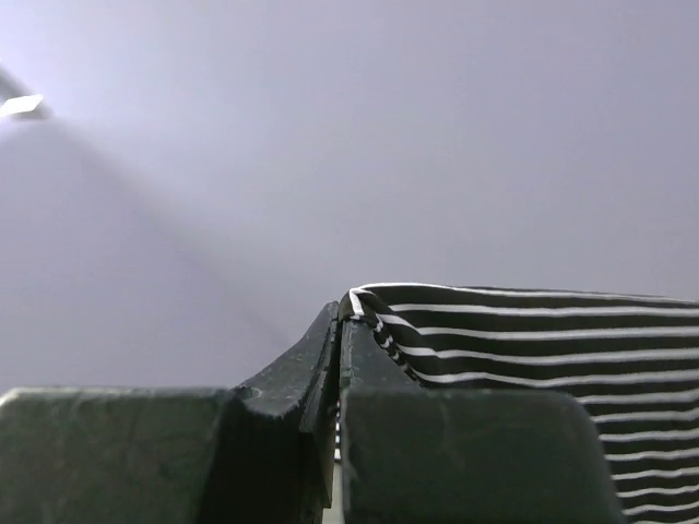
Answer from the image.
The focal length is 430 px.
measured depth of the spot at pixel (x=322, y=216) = 30.7 inches
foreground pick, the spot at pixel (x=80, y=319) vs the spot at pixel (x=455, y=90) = the spot at pixel (x=455, y=90)
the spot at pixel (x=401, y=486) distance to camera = 1.2 inches
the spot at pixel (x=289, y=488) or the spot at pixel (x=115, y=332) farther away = the spot at pixel (x=115, y=332)
